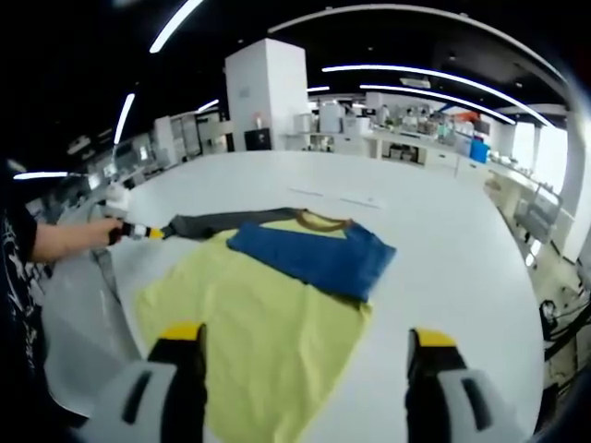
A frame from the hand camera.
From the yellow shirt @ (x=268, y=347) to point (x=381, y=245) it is 26.5cm.
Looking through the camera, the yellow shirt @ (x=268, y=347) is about 20.7cm away.
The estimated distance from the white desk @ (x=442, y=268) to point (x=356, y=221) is 22.0cm.
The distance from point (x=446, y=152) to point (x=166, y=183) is 256.6cm.
